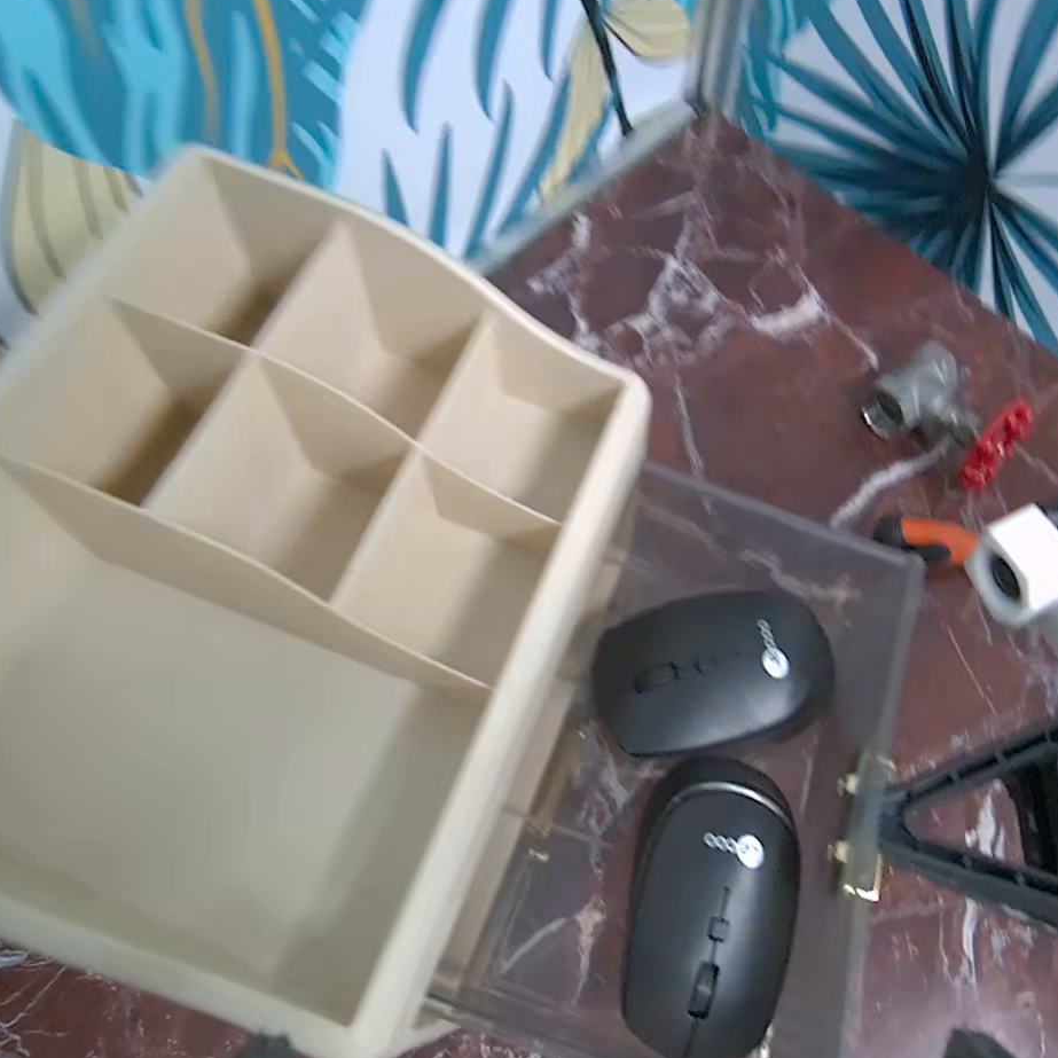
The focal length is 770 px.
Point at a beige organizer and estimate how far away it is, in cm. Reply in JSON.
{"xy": [182, 710], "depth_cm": 23.0}
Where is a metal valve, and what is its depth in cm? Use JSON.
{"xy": [921, 391], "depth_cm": 54.7}
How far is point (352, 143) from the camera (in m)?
0.495
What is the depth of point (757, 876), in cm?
26.3
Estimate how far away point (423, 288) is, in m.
0.247
